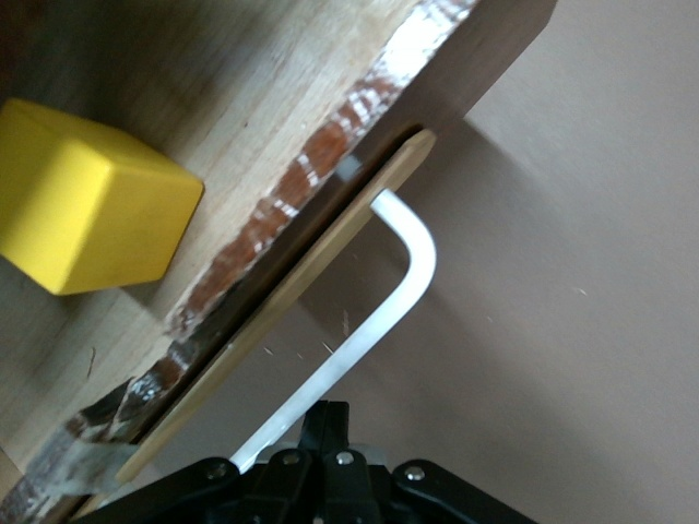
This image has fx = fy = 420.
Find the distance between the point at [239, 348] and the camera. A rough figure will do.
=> Around 5 in.
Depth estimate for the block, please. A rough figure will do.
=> About 5 in.
